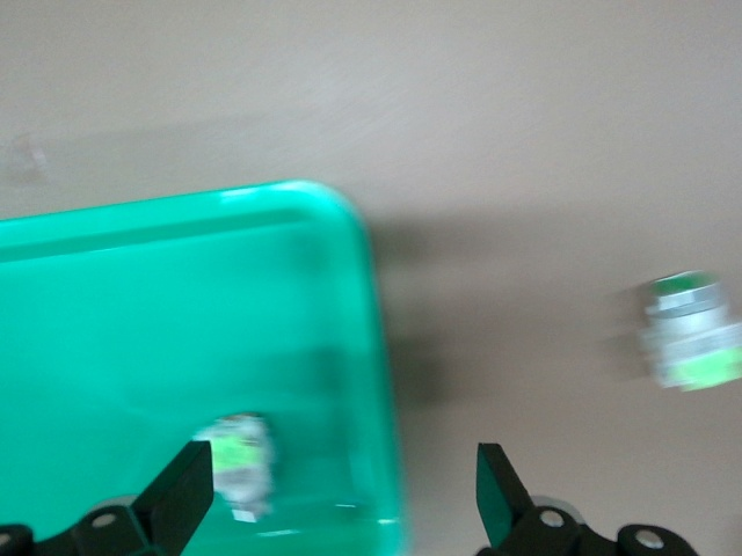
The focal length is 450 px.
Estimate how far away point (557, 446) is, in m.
0.307
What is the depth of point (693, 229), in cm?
26.8
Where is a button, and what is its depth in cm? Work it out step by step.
Pixel: (240, 459)
Endpoints: (225, 417), (262, 517)
Span in pixels = sqrt((262 - 225)^2 + (517 - 417)^2) = 107 px
Real span ≈ 7.0 cm
Depth = focal length * real span / span in pixels = 450 * 7.0 / 107 = 29.4 cm
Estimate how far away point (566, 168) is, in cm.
26.0
